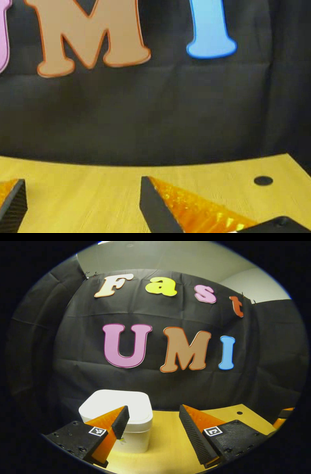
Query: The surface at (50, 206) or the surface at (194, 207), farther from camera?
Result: the surface at (50, 206)
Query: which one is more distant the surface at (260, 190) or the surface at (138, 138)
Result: the surface at (138, 138)
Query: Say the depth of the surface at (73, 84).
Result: about 70.3 cm
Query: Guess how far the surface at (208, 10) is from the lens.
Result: about 66.4 cm
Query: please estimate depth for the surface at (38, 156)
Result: about 76.5 cm
